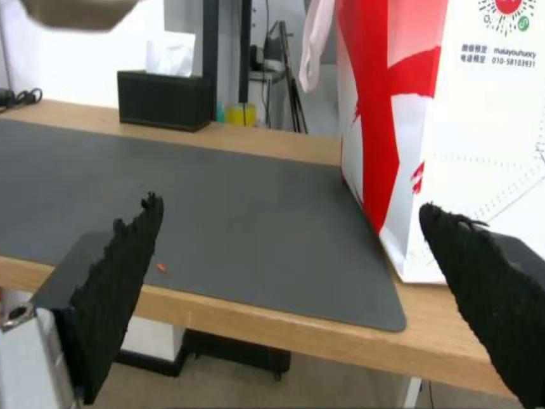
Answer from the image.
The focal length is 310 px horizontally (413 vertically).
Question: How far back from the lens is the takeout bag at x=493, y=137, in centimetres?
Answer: around 26.5 centimetres

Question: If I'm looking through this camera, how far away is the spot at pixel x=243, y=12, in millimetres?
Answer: around 1377 millimetres

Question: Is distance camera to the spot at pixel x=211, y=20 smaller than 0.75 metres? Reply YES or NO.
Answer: NO

